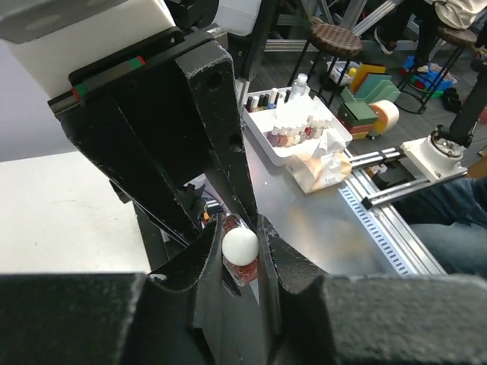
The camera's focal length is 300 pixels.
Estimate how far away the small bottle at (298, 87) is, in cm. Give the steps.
Actual size: about 6.7 cm
Endpoints: (296, 96), (302, 74)
Size in the image = sqrt((302 - 296)^2 + (96 - 74)^2) = 23 px
Depth = focal length * actual size / size in the image = 300 * 6.7 / 23 = 87.4 cm
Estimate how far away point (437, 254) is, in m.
0.790
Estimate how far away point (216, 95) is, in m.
0.130
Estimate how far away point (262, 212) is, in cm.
70.3
